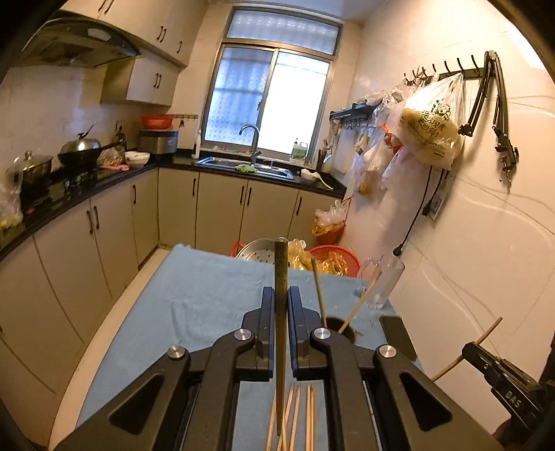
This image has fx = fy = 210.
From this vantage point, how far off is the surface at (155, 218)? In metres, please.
1.55m.
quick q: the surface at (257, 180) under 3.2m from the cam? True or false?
True.
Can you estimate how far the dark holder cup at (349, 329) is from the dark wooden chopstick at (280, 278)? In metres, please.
0.31m.
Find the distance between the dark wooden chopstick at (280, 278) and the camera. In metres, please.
0.11m.
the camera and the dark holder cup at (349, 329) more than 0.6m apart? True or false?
False.
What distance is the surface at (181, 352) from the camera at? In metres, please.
0.07m.
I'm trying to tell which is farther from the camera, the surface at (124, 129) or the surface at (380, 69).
The surface at (124, 129).
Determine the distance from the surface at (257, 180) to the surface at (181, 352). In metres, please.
1.47m.
